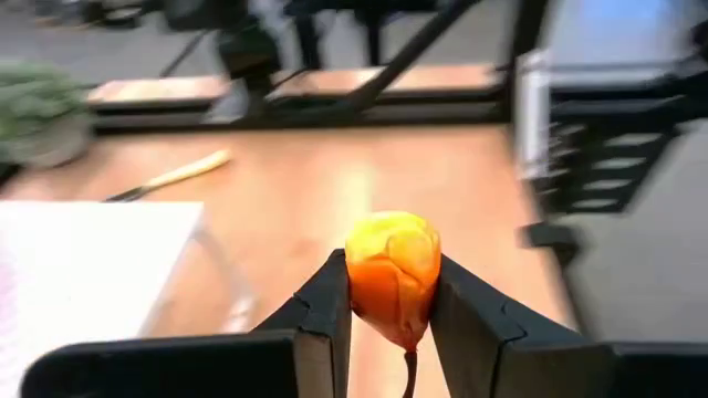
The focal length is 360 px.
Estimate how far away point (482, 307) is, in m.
0.070
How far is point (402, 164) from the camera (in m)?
0.481
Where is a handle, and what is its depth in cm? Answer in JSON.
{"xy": [205, 165], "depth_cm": 49.9}
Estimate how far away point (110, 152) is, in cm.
56.3
